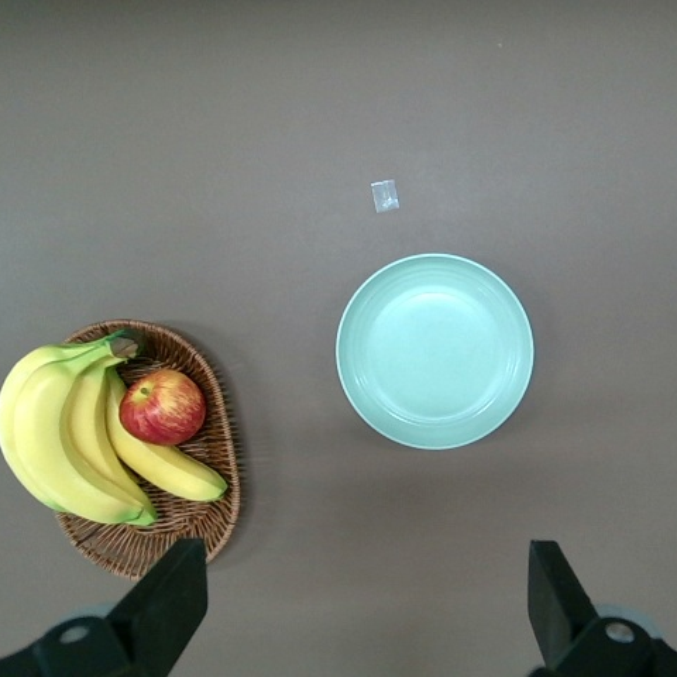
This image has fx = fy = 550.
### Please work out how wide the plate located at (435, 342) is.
20 centimeters

